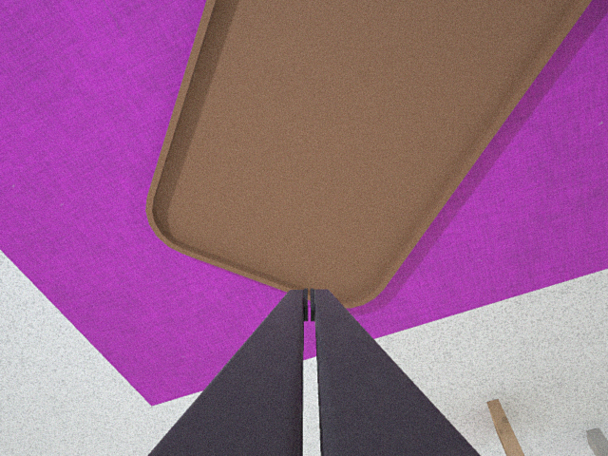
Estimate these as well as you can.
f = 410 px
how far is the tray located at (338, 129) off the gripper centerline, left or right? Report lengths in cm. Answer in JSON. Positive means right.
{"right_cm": 2.1}
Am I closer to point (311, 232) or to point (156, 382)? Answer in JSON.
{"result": "point (311, 232)"}
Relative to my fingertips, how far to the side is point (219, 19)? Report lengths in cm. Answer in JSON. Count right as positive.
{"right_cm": -5.4}
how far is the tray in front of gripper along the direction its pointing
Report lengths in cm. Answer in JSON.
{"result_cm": 14.7}
